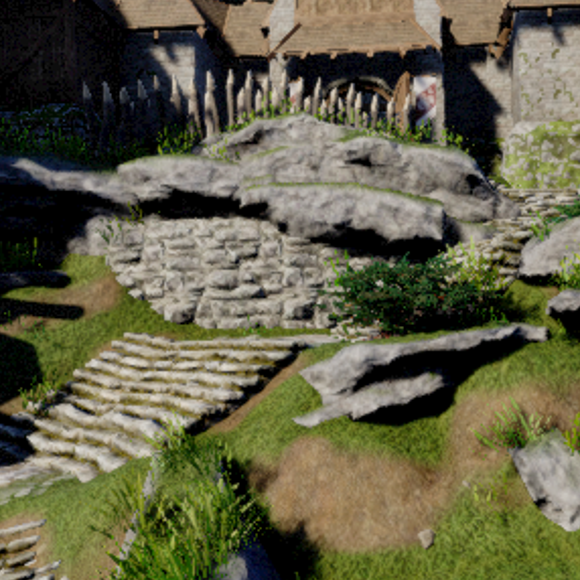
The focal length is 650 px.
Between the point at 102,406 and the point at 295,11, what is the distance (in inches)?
697

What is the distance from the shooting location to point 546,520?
24.0 feet

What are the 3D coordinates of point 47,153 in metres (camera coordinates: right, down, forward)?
(-6.12, -3.61, 18.97)

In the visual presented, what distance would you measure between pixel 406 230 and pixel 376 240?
0.77 meters

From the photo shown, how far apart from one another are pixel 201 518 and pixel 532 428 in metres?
3.98

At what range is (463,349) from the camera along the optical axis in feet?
28.6

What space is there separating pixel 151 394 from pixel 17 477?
2.38m

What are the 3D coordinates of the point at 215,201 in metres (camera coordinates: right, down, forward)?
(-1.62, -2.12, 16.39)

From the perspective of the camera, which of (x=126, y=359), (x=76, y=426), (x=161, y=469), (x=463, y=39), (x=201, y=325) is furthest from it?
(x=463, y=39)

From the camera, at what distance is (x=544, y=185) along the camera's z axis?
21.7 m

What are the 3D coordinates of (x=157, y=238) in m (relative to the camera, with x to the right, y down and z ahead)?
(-2.94, -1.21, 16.33)

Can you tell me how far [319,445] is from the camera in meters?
8.75

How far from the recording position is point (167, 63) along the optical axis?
25.9 meters

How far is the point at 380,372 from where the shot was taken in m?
8.84

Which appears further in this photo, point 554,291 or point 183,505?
point 554,291

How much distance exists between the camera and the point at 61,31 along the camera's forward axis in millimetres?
23379

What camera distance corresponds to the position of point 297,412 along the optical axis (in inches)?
371

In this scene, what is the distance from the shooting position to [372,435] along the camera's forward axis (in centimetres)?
871

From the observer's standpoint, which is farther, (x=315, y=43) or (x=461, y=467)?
(x=315, y=43)

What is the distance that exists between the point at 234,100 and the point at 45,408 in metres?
10.0

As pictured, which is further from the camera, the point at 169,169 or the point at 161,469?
the point at 169,169

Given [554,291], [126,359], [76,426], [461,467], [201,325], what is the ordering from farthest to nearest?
[201,325], [126,359], [76,426], [554,291], [461,467]

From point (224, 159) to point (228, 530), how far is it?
467 inches
